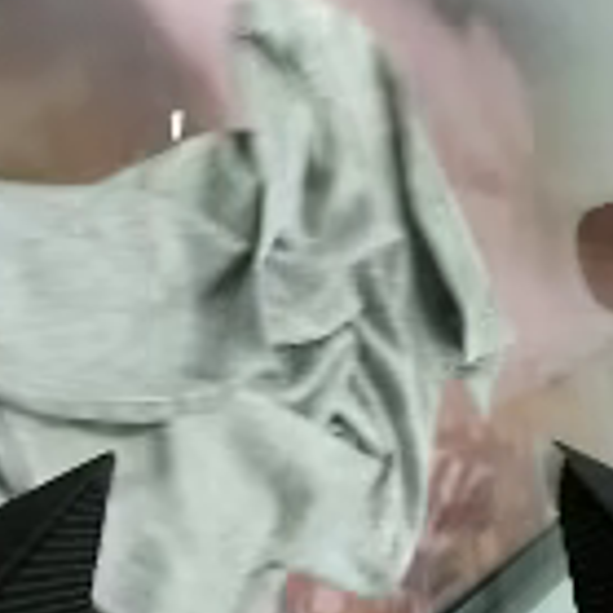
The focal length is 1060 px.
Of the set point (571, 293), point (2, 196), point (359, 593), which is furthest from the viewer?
point (571, 293)

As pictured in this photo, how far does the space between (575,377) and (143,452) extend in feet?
1.54

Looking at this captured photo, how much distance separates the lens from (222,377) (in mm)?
473

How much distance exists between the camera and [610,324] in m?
0.88

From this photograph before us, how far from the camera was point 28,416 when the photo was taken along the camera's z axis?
0.38m

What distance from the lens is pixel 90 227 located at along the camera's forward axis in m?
0.41

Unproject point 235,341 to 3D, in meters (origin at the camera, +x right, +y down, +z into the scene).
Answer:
(-0.032, 0.016, 0.482)

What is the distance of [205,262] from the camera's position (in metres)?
0.46

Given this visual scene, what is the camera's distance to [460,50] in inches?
26.99

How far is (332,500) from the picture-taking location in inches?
21.22

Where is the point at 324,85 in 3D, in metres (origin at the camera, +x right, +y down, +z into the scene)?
(0.009, -0.114, 0.548)

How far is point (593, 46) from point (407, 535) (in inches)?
18.83

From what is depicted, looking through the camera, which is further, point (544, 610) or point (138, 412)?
point (544, 610)

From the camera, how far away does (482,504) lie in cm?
67.6

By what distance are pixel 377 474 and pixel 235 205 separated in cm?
17.8

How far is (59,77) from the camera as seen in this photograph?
1.340 feet

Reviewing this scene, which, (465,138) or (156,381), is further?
(465,138)

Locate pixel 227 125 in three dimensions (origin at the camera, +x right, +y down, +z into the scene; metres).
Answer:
(-0.036, -0.082, 0.481)

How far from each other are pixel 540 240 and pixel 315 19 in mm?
295

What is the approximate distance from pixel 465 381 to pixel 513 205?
145 mm

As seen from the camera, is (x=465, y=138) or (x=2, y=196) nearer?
(x=2, y=196)

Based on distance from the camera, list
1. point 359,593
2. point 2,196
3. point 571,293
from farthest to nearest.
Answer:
1. point 571,293
2. point 359,593
3. point 2,196

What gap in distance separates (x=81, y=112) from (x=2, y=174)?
1.88 inches
